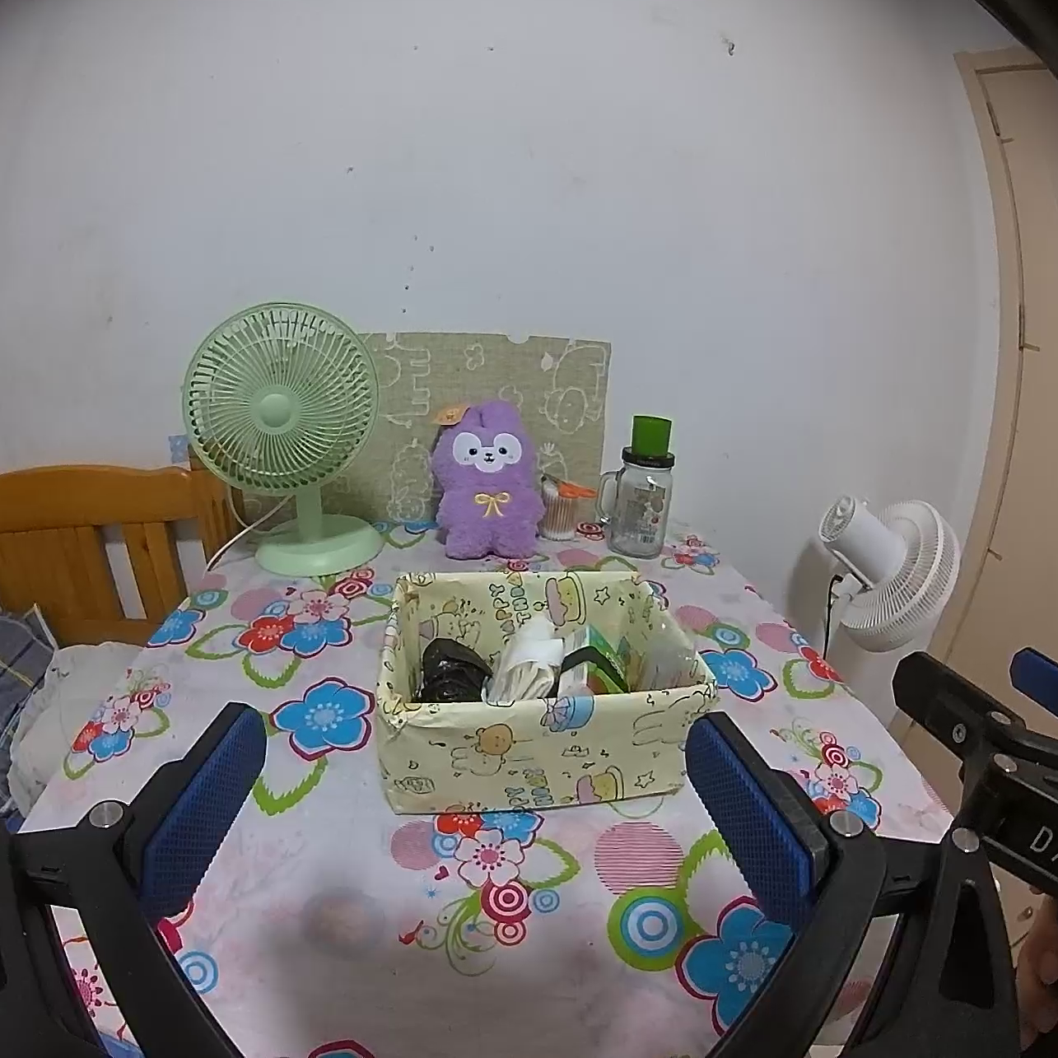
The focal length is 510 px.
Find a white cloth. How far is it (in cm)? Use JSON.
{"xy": [81, 677], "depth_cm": 49.6}
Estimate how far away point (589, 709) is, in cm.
25.6
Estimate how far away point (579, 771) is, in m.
0.279
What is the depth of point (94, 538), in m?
0.711
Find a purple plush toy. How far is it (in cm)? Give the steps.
Location: (483, 461)
Endpoints: (441, 485), (535, 477)
Apparent size = sqrt((535 - 441)^2 + (485 - 477)^2) = 94 px
Actual size: about 12.4 cm
Distance = focal length * actual size / apparent size = 510 * 12.4 / 94 = 67.3 cm
